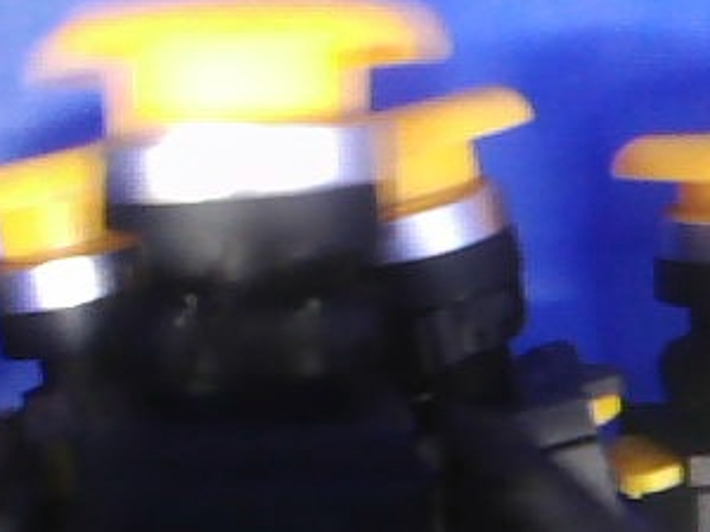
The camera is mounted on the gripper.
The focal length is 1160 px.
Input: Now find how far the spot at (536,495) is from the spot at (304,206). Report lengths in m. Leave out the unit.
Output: 0.031
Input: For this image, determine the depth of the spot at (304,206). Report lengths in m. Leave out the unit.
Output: 0.102
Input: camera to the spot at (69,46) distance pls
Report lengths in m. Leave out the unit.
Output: 0.105
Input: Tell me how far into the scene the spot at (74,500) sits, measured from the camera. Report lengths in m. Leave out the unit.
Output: 0.102
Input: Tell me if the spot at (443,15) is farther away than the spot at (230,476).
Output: yes
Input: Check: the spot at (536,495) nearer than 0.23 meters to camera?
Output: yes
